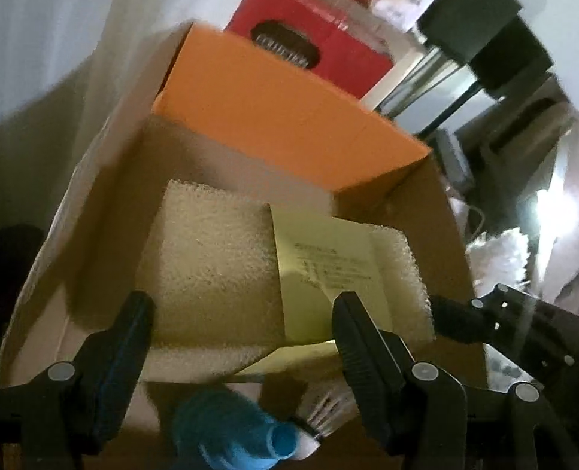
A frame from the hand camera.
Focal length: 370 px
What is the distance between the spot at pixel (48, 244) and the spot at pixel (291, 310), measured point to point? (in cm) Format: JSON
=> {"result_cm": 8.6}
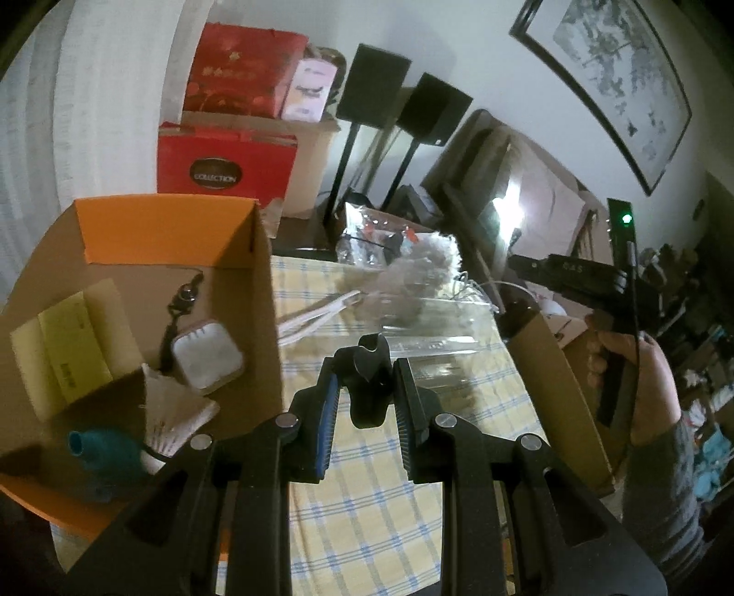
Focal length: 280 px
What is the distance between the spot at pixel (517, 139) and the spot at pixel (429, 331), measured point to point? (in cm) Format: JSON
=> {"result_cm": 88.9}
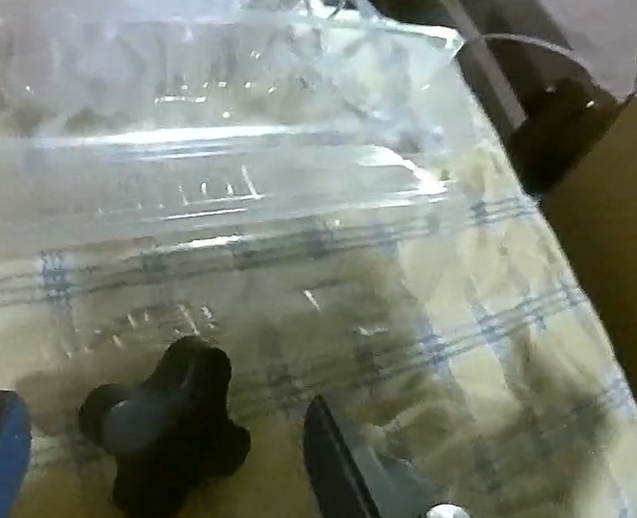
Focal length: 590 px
What is the distance between the spot at pixel (149, 416) and the spot at pixel (286, 127), measured point to point? (in cm) Format: JSON
=> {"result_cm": 14.0}
